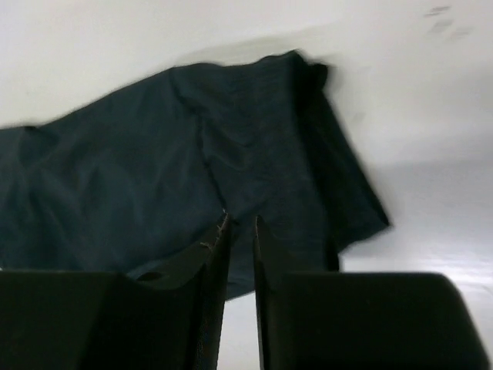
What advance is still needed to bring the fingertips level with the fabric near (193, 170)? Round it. 10 cm
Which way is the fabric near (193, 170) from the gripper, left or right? left
